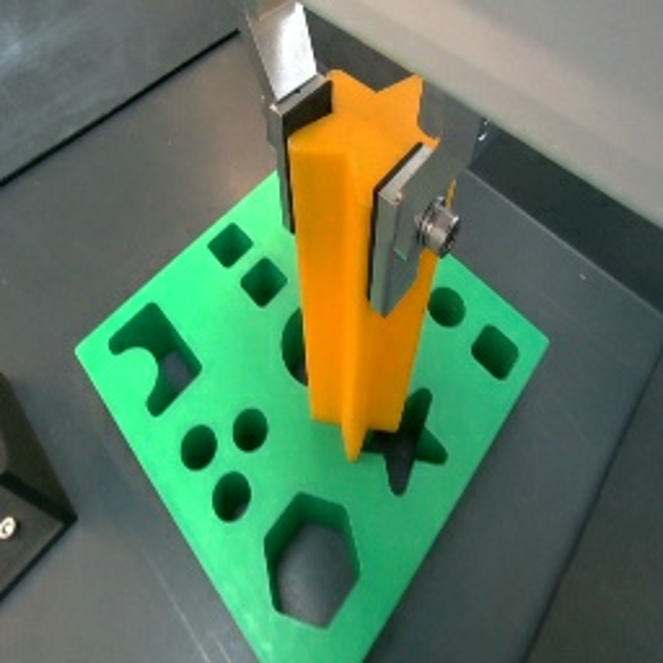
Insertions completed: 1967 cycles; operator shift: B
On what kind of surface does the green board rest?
The green board rests on a flat, dark grey surface.

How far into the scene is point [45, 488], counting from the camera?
around 0.252 m

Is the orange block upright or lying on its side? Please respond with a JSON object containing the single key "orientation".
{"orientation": "upright"}

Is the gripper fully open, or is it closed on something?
Closed on an orange block

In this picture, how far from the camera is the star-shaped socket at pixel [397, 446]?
around 0.290 m

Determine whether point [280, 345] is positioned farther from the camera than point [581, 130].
yes

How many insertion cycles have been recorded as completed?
A total of 1967 cycles have been recorded as completed.

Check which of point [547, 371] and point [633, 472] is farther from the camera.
point [547, 371]

